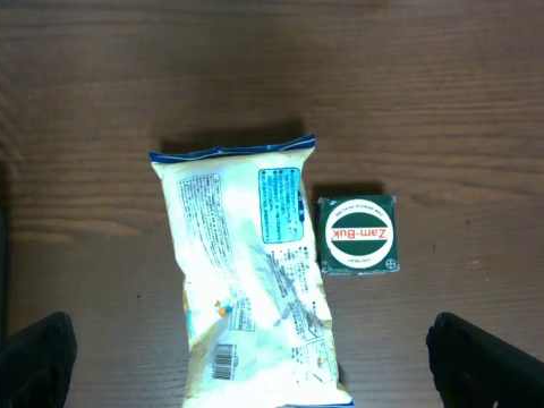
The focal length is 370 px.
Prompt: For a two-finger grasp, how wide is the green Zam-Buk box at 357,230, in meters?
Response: Approximately 0.062 m.

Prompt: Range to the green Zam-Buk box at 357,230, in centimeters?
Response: Roughly 29.8 cm from the viewpoint.

